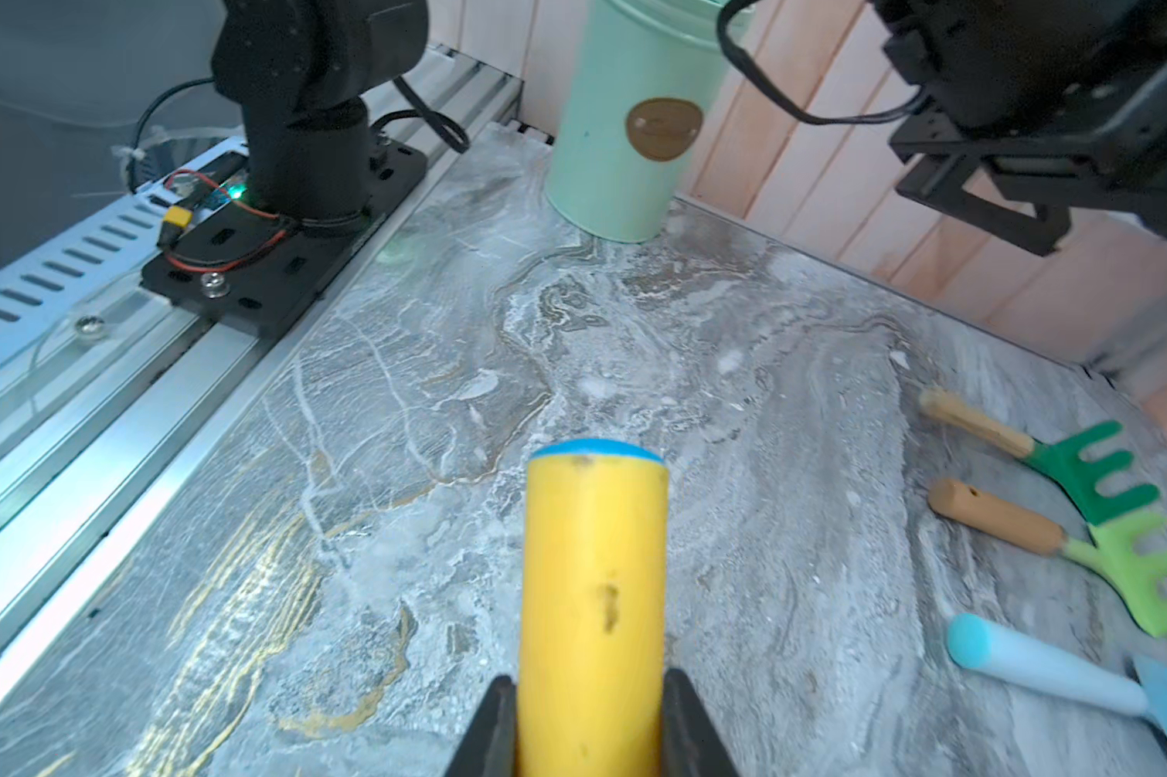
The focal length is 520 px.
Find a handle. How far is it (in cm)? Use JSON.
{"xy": [942, 405], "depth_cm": 37.3}
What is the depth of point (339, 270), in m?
0.30
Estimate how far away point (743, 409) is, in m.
0.34
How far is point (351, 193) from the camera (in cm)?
29.8
